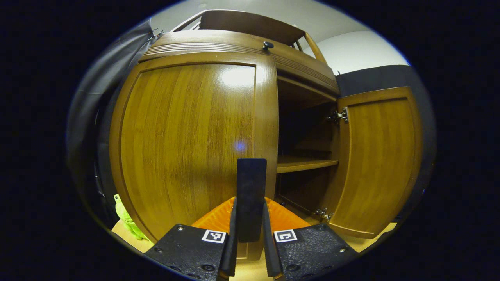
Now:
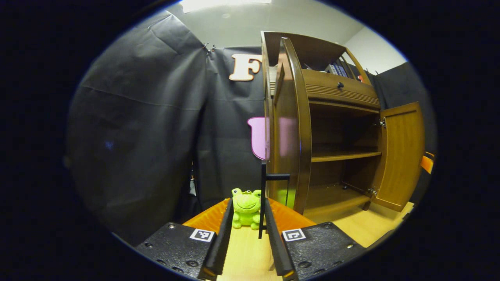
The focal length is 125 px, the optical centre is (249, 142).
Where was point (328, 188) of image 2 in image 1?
hidden
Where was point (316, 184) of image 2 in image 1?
hidden
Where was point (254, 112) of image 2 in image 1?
hidden
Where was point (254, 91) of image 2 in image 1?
hidden
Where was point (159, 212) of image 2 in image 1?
out of view
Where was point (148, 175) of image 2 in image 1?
out of view
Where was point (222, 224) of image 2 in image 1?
on the gripper
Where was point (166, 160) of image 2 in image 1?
out of view
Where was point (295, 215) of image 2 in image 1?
on the gripper
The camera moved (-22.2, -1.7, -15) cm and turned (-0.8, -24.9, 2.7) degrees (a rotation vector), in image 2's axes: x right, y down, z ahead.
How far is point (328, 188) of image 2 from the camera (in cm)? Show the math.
Match in image 1: hidden, so can't triangulate
Depth by eye ≈ 61.3 cm
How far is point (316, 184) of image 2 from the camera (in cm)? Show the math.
Match in image 1: hidden, so can't triangulate
Depth by eye ≈ 66.5 cm
